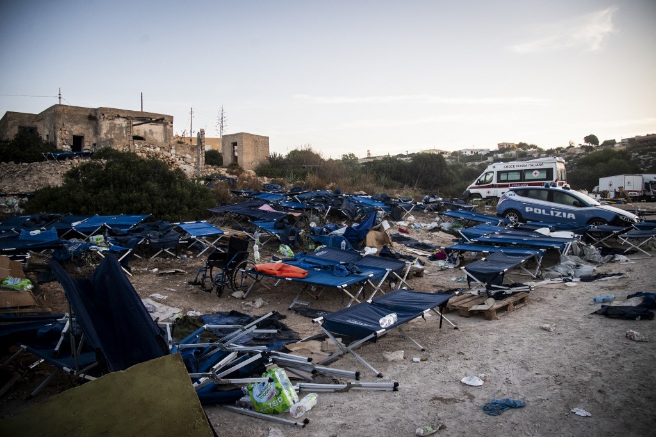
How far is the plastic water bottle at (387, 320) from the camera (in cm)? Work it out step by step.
Endpoints: (379, 325), (397, 316)
Actual span ≈ 19.8 cm
Apparent span = √((397 - 379)² + (325 - 316)²) = 20 px
Focal length ≈ 410 px
Distance = focal length · actual span / apparent span = 410 · 19.8 / 20 = 405.9 cm
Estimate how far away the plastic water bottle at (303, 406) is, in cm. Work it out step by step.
Endpoints: (290, 415), (317, 395)
Actual span ≈ 25.9 cm
Apparent span = √((317 - 290)² + (415 - 395)²) = 34 px
Distance = focal length · actual span / apparent span = 410 · 25.9 / 34 = 312.3 cm
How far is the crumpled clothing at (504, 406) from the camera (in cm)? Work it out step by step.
Endpoints: (485, 413), (522, 401)
Actual span ≈ 29.5 cm
Apparent span = √((522 - 485)² + (413 - 401)²) = 39 px
Distance = focal length · actual span / apparent span = 410 · 29.5 / 39 = 310.1 cm
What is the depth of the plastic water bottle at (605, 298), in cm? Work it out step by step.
Endpoints: (592, 301), (615, 297)
Actual span ≈ 30.8 cm
Apparent span = √((615 - 592)² + (301 - 297)²) = 23 px
Distance = focal length · actual span / apparent span = 410 · 30.8 / 23 = 549.0 cm
